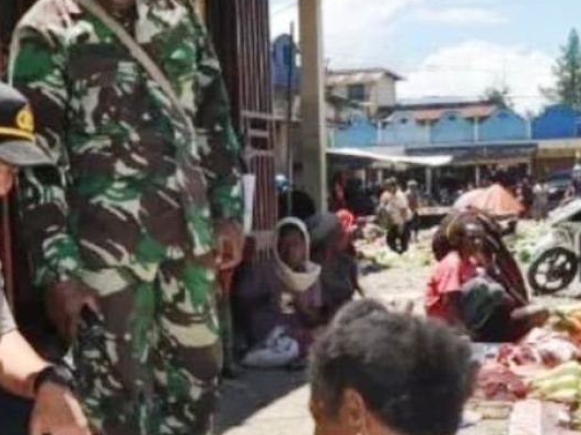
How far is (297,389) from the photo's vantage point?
7.32 metres

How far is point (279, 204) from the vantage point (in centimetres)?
1083

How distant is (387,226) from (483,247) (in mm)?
16399

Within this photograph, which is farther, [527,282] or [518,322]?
[527,282]

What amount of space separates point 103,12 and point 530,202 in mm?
30986

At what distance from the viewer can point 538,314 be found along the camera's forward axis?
297 inches

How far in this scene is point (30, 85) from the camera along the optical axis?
356 centimetres

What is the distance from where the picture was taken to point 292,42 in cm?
1094

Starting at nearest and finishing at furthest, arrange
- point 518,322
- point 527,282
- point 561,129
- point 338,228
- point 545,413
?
point 545,413, point 518,322, point 338,228, point 527,282, point 561,129

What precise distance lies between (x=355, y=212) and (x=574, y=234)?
38.5ft

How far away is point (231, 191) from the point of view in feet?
13.1

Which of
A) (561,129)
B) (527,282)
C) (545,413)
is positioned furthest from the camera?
(561,129)

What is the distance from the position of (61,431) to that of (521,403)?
4044 millimetres

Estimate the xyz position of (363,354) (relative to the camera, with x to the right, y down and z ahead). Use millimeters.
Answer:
(122, 230, 1944)

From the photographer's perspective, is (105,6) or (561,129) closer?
(105,6)

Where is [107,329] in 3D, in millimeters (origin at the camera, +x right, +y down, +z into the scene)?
(-565, 347, 3578)

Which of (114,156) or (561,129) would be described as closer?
(114,156)

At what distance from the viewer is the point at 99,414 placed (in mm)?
3574

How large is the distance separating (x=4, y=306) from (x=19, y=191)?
23.7 inches

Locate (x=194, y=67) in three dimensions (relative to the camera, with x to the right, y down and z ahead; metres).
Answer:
(-0.32, -0.50, 3.88)

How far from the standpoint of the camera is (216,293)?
3.88 meters

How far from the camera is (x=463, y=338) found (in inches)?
85.1

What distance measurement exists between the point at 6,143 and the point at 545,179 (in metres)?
39.7
